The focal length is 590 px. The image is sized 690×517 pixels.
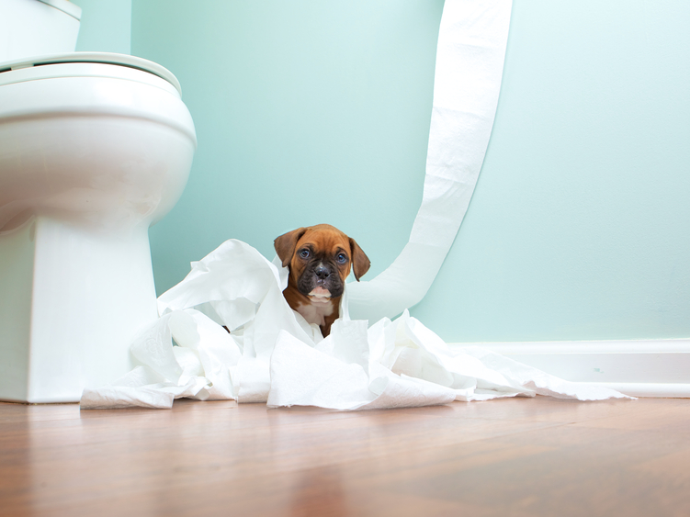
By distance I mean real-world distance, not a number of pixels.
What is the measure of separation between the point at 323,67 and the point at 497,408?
1.06 meters

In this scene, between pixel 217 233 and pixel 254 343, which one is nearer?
pixel 254 343

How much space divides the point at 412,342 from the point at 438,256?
0.29m

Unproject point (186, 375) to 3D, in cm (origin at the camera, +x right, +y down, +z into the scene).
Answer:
(-27, 20, 99)

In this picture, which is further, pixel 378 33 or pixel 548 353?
pixel 378 33

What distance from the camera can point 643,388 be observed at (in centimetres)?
104

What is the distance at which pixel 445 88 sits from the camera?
1253mm

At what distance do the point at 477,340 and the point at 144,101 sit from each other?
81 centimetres

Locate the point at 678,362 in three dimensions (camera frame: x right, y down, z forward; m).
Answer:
(0.58, 0.18, 1.02)

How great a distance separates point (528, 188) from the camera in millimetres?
1214

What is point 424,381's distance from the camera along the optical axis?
911mm

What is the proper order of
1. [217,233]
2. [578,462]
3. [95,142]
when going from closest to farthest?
[578,462] < [95,142] < [217,233]

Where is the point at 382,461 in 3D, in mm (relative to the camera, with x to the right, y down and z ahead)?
(29, 158, 458)

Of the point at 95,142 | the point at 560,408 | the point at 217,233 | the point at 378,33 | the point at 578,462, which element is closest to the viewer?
the point at 578,462

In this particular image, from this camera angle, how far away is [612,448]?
514mm

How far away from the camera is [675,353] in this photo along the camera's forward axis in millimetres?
1027

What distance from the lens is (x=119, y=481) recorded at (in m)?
0.39

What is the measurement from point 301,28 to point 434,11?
419 millimetres

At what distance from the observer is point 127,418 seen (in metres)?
0.73

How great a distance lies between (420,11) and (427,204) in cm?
49

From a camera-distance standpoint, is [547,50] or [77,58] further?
[547,50]

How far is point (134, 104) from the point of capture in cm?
100

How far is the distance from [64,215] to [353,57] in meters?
0.82
